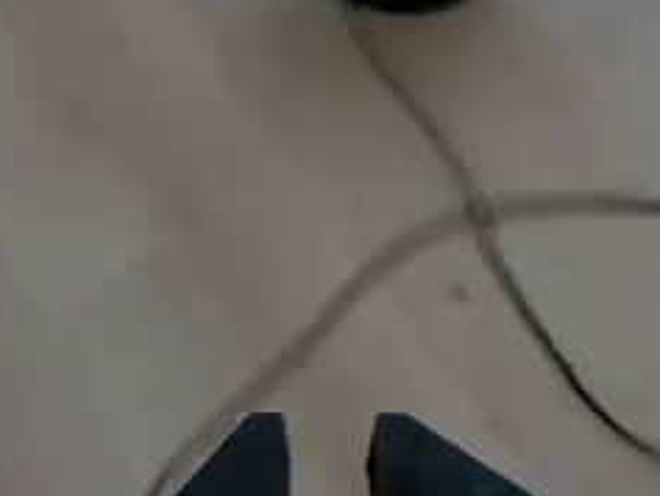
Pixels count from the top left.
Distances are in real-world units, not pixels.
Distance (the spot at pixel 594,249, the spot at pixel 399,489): 192 mm
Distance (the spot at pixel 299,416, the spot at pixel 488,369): 54 mm
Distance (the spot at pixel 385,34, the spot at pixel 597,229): 87 mm
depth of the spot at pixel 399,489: 87 mm
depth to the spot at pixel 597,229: 267 mm
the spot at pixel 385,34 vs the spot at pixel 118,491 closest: the spot at pixel 118,491
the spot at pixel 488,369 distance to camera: 252 mm
